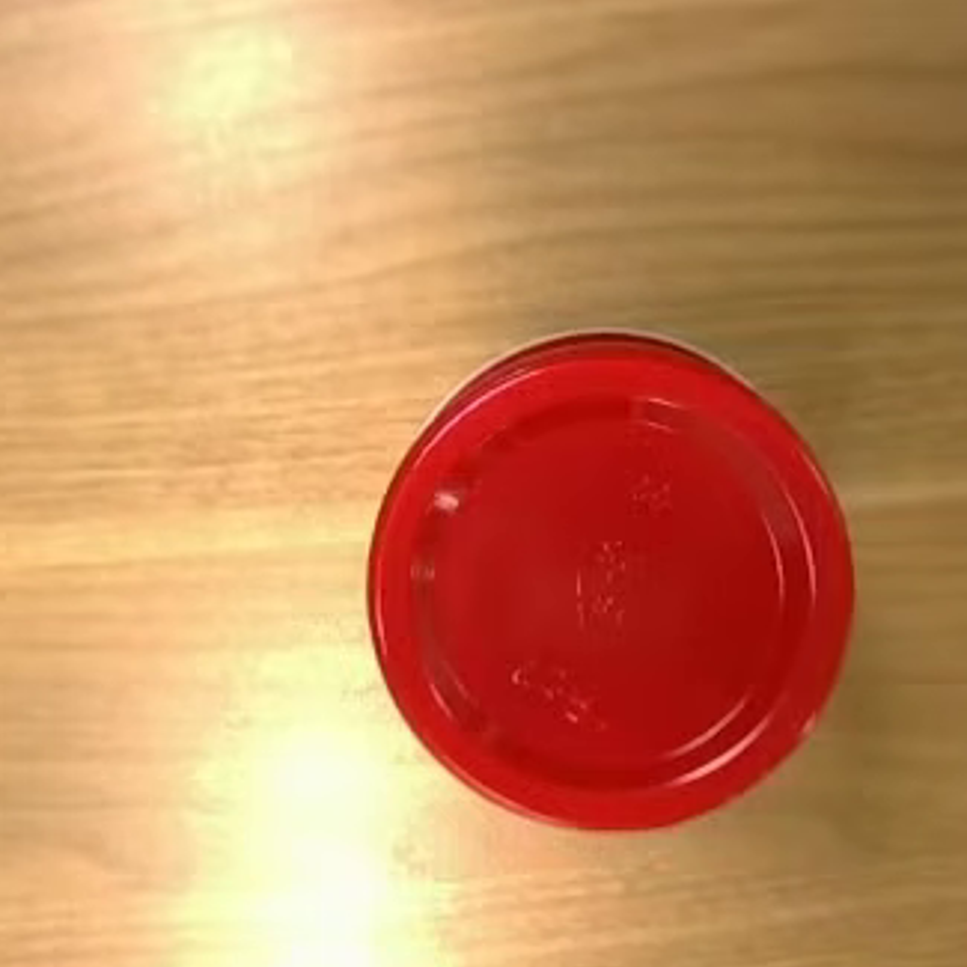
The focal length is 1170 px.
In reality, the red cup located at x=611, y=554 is 6.4 cm wide.
